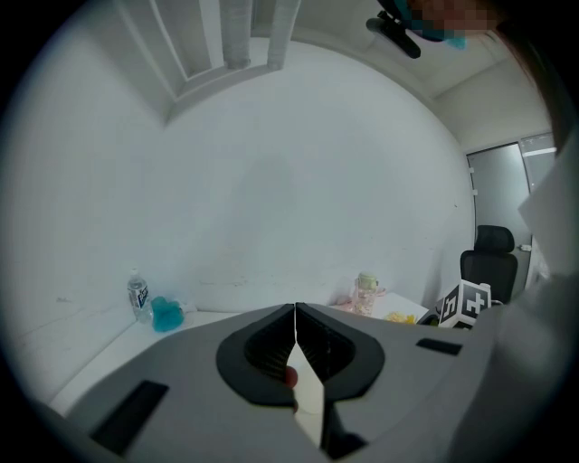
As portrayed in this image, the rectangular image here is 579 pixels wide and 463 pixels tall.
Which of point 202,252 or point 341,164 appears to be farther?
point 341,164

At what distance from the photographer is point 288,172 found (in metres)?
0.52

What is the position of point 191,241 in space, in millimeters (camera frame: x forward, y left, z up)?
(458, 385, -34)

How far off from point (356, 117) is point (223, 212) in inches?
33.11

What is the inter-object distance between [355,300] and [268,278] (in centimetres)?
35.3

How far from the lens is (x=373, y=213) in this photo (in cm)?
60.5

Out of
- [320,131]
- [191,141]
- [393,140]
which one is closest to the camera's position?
[191,141]

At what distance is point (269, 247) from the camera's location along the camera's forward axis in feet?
1.70

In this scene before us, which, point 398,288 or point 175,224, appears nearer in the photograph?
point 175,224

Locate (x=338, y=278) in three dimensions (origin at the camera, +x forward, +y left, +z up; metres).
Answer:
(0.582, -0.214, -0.203)

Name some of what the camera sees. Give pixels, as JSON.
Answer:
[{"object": "water bottle", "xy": [137, 295]}]

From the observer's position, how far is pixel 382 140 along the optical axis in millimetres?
613

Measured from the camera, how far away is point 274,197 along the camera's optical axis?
0.51 meters

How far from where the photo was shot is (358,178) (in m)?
0.58

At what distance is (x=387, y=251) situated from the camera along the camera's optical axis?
635 mm

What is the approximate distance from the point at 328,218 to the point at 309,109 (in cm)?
54.3

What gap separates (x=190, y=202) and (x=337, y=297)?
751 millimetres

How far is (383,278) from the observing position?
2.084 feet
